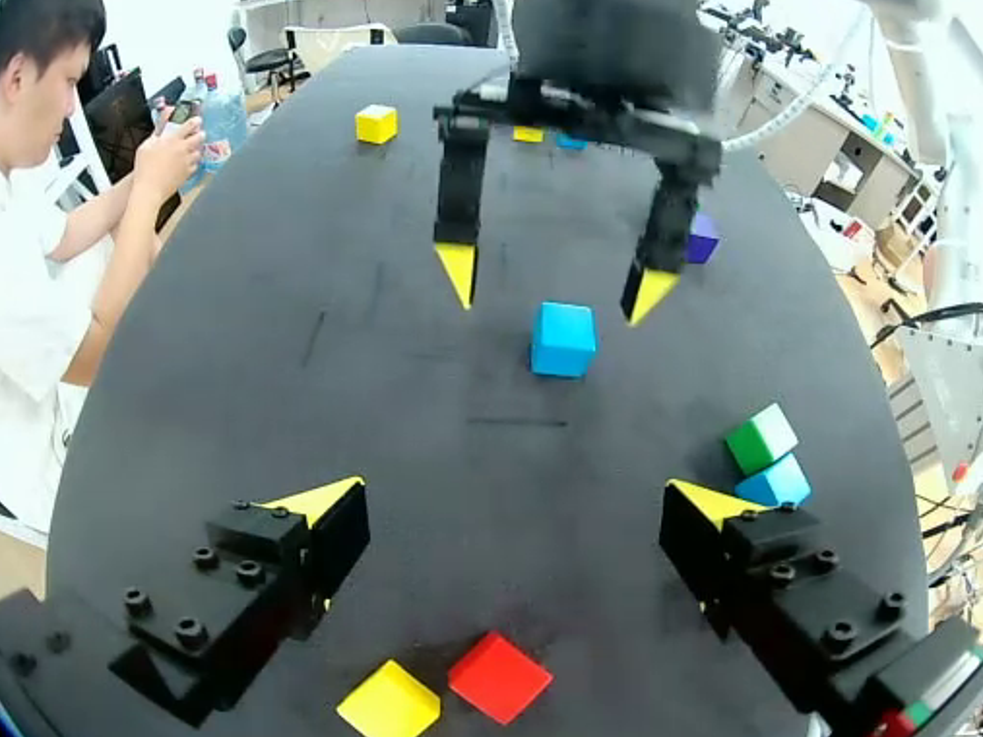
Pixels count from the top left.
Prompt: If the purple cube at [702, 235] is struck on the side facing toward the yellow cube at [375, 123], which way does it get knocked from the camera's view, right or left?
Response: Right

Prompt: If a push sent the green cube at [762, 439] sliding toward the yellow cube at [375, 123], which direction would it head from the camera's viewpoint, left or right?
Response: Left

Prompt: Which direction word would mislead someone about where the green cube at [762, 439] is relative to the blue cube at [565, 332], left or right?
Response: Left

Prompt: To turn away from the purple cube at [702, 235], should the wrist camera pan right or left?
Response: Left

Prompt: Would a stick that only spans the distance from the camera to the yellow cube at [375, 123] be long enough to touch the blue cube at [565, 332] from the camera?
Response: Yes

Prompt: If pixel rows were numbered from the bottom of the photo upward, which of the purple cube at [702, 235] or the yellow cube at [375, 123] would sit on a higher-numbered row?
Response: The yellow cube

